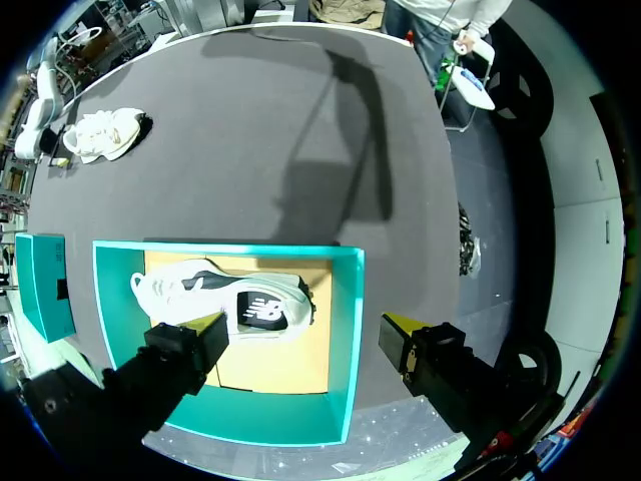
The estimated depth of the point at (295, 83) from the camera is 35.5 cm.
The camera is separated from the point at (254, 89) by 34.7 cm.
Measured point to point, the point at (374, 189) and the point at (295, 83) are 27.8 cm apart.
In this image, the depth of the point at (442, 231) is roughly 37.4 cm.
